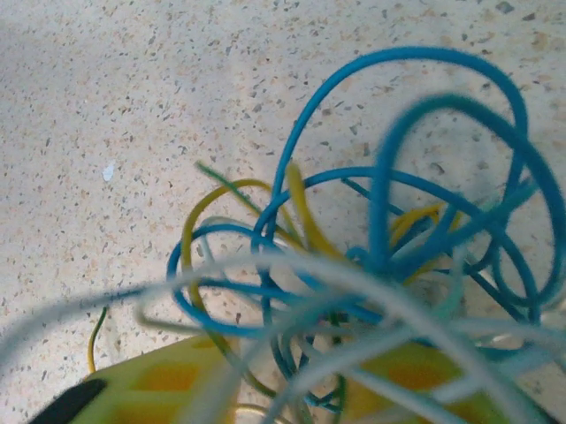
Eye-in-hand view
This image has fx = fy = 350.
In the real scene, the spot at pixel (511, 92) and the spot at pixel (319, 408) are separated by 10 cm, point to point.
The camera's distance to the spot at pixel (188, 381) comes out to 7 cm.
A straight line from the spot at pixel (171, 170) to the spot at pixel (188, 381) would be 10 cm long.
